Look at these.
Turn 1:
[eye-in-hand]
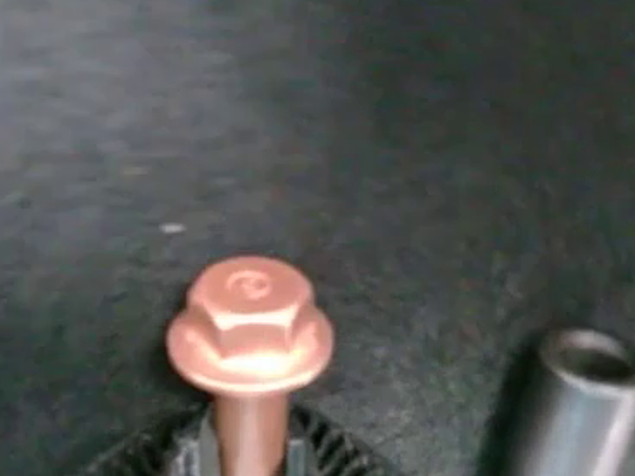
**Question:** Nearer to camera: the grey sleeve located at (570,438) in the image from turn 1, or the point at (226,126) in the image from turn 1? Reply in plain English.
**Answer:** Of the grey sleeve located at (570,438) in the image from turn 1 and the point at (226,126) in the image from turn 1, the shallower in depth is the point at (226,126) in the image from turn 1.

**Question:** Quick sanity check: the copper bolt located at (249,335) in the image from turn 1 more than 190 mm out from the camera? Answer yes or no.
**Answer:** no

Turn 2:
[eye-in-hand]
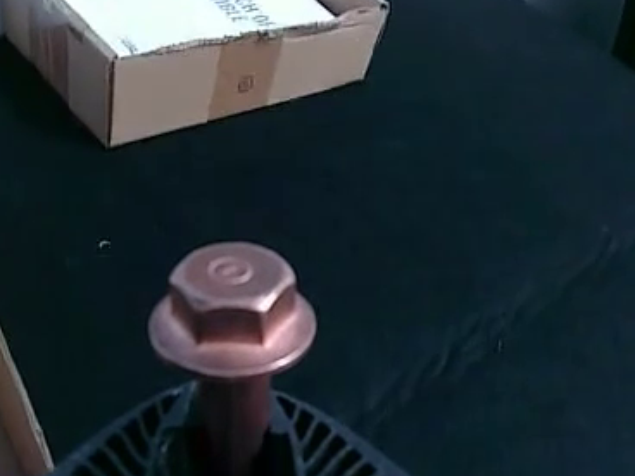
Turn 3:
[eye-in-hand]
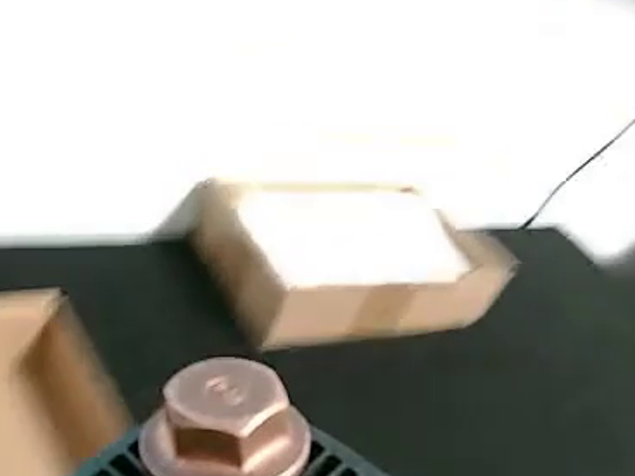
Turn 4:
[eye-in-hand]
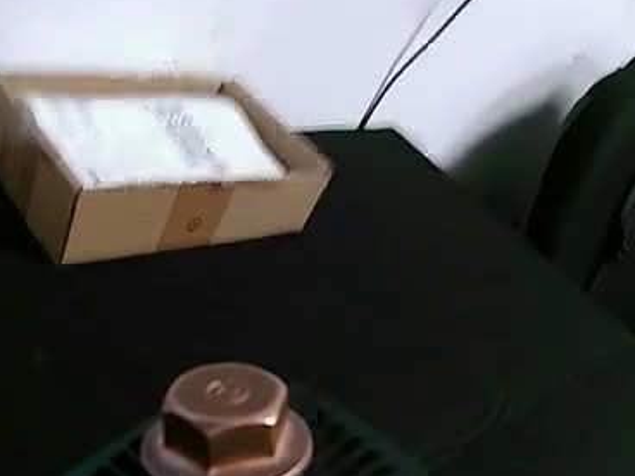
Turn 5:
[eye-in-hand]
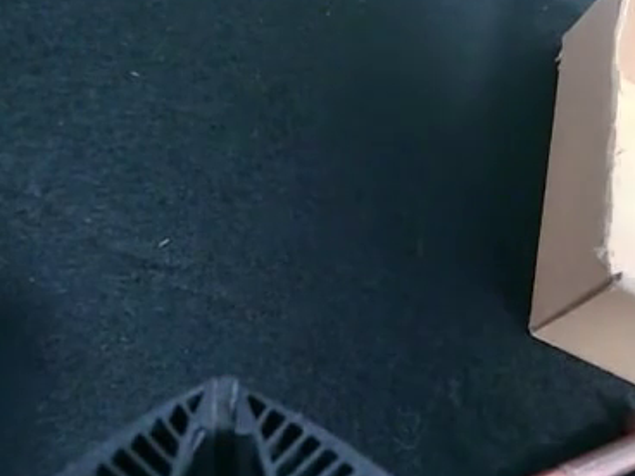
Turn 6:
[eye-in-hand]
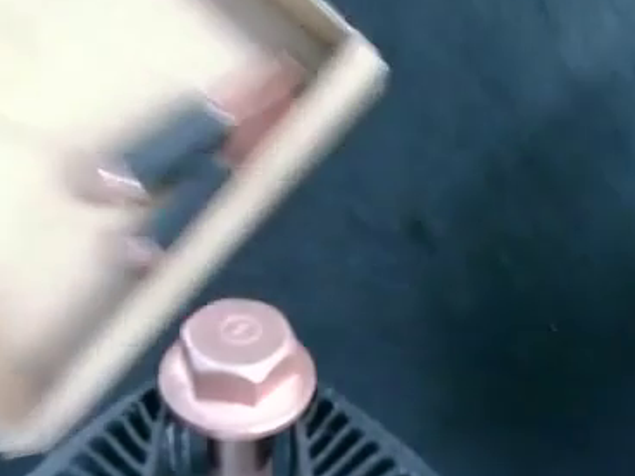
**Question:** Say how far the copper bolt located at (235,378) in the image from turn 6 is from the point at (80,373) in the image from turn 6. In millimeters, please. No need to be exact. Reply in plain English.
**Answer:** A string stretched from the copper bolt located at (235,378) in the image from turn 6 to the point at (80,373) in the image from turn 6 would measure 176 mm.

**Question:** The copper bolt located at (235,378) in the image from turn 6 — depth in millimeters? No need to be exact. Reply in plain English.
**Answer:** The copper bolt located at (235,378) in the image from turn 6 has a depth from the camera of 107 mm.

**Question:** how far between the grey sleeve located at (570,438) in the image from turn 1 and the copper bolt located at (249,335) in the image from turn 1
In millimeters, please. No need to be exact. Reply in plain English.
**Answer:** The estimated distance from the copper bolt located at (249,335) in the image from turn 1 to the grey sleeve located at (570,438) in the image from turn 1 is 64 mm.

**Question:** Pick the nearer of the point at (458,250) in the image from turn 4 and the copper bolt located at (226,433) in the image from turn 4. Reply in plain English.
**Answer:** In the depth comparison of the point at (458,250) in the image from turn 4 and the copper bolt located at (226,433) in the image from turn 4, the closer one is the copper bolt located at (226,433) in the image from turn 4.

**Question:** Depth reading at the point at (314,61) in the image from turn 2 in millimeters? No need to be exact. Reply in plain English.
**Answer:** The range from the camera to the point at (314,61) in the image from turn 2 is 451 mm.

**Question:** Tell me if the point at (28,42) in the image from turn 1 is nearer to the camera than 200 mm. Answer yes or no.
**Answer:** yes

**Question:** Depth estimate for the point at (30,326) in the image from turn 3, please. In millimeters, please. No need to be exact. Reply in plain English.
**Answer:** The point at (30,326) in the image from turn 3 is at a depth of 361 mm.

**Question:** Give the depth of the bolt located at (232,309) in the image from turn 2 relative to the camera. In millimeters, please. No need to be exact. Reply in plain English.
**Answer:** The range from the camera to the bolt located at (232,309) in the image from turn 2 is 100 mm.

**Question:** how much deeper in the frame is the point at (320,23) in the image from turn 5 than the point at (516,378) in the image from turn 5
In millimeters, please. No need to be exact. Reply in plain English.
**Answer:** Seen from the camera, the point at (320,23) in the image from turn 5 lies further off than the point at (516,378) in the image from turn 5 by about 48 mm.

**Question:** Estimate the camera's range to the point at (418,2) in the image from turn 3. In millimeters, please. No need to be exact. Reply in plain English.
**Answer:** The point at (418,2) in the image from turn 3 sits 491 mm from the camera.

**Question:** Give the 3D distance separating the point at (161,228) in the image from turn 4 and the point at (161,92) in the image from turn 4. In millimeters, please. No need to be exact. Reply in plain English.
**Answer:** The distance separating the point at (161,228) in the image from turn 4 and the point at (161,92) in the image from turn 4 is roughly 122 mm.

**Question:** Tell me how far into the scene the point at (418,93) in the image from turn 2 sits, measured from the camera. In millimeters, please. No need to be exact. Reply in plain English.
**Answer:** The depth at the point at (418,93) in the image from turn 2 is 507 mm.

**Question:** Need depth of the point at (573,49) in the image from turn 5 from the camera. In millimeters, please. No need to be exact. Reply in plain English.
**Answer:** Measured from the camera, the point at (573,49) in the image from turn 5 is 303 mm away.

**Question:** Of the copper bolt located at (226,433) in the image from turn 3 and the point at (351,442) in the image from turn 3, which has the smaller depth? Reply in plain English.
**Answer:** In the depth comparison of the copper bolt located at (226,433) in the image from turn 3 and the point at (351,442) in the image from turn 3, the closer one is the copper bolt located at (226,433) in the image from turn 3.

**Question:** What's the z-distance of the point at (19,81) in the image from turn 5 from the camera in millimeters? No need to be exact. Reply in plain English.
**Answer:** The photo places the point at (19,81) in the image from turn 5 at a depth of 217 mm.

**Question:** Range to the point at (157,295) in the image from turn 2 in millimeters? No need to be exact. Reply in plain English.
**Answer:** Looking through the camera, the point at (157,295) in the image from turn 2 is about 331 mm away.

